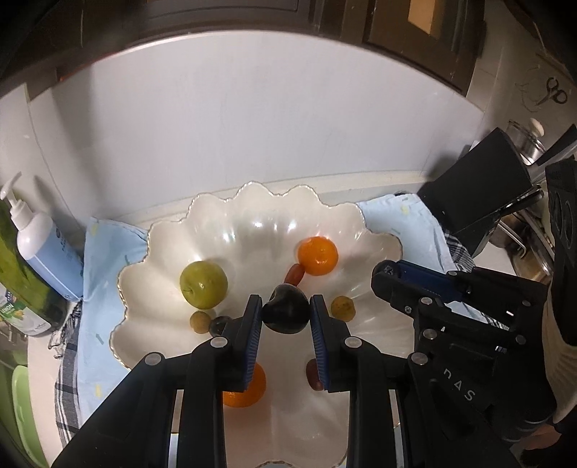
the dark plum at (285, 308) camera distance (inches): 4
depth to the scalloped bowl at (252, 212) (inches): 10
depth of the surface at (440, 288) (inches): 5
